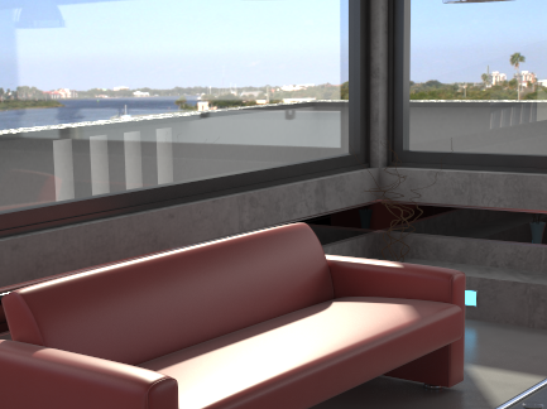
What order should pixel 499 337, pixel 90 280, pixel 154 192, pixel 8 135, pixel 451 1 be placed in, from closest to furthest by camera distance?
pixel 90 280, pixel 8 135, pixel 451 1, pixel 154 192, pixel 499 337

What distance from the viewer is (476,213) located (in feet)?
26.7

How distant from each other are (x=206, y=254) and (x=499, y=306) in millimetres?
2755

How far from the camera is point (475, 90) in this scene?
27.0 feet

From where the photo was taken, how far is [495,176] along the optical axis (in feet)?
26.3

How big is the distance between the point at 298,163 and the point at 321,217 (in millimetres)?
424

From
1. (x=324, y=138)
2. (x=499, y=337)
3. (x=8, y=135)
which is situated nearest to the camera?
(x=8, y=135)

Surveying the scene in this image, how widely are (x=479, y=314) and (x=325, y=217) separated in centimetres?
125

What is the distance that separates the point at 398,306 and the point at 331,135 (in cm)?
253

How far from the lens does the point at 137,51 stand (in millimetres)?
6521

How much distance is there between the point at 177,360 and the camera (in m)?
5.03

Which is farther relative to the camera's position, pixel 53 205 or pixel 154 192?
pixel 154 192

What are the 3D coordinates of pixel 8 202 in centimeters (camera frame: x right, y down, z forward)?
(-139, -1, 578)

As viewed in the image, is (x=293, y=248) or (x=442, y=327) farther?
(x=293, y=248)

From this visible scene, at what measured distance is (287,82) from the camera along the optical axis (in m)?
7.77

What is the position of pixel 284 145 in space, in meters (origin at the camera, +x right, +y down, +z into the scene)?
(0.07, -0.40, 7.80)

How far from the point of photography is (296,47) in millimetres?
7827

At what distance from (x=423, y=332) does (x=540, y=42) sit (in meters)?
3.05

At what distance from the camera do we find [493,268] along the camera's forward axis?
8.07 meters

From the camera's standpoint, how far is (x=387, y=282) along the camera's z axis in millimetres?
6266

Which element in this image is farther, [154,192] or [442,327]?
[154,192]

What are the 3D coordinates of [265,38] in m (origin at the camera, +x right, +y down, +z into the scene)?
(-0.06, -1.10, 7.54)

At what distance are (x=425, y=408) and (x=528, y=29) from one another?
3200 millimetres
